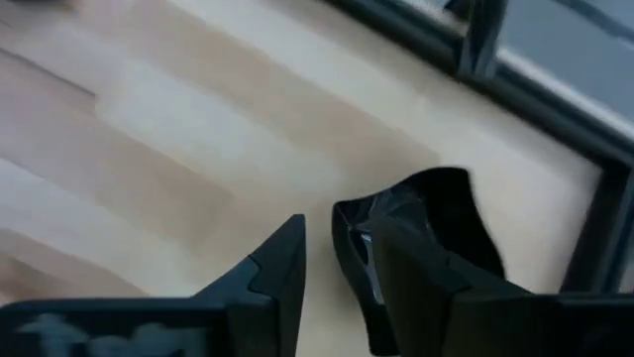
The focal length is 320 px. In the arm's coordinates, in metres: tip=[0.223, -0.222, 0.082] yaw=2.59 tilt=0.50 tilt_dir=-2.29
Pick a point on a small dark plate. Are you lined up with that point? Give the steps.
Small dark plate: at (446, 212)
Going straight down, the gripper lands at: (317, 226)
Offset right in the picture ≈ 0.070 m
Offset up in the picture ≈ 0.008 m
Picture right, in the arm's axes = (cos(yaw), sin(yaw)) = (cos(2.59), sin(2.59)) = (-0.852, 0.524)
Picture up, in the arm's axes = (-sin(yaw), cos(yaw)) = (-0.524, -0.852)
Move = offset right × picture right + offset up × picture up = 0.070 × (-0.852, 0.524) + 0.008 × (-0.524, -0.852) = (-0.064, 0.030) m
Goal = tip + move = (0.223, -0.222) + (-0.064, 0.030) = (0.159, -0.192) m
Distance to move = √((-0.064)² + 0.030²) = 0.071 m
Lined up (within 0.02 m)? 0.071 ≥ 0.02, so no
